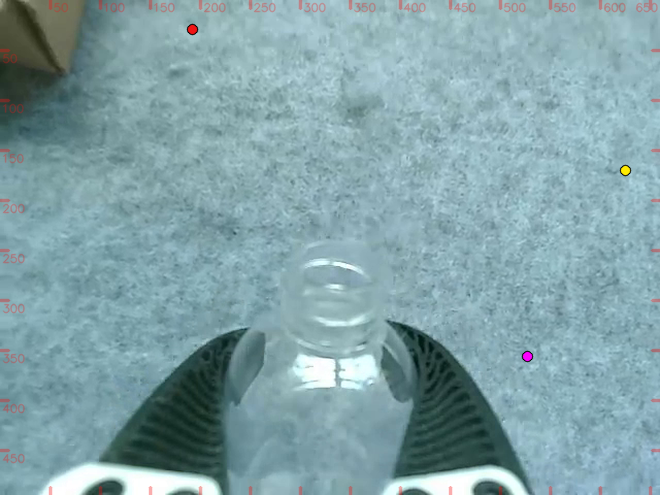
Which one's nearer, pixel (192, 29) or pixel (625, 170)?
Pixel (192, 29).

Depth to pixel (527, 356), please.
179 mm.

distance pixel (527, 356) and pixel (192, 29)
170 mm.

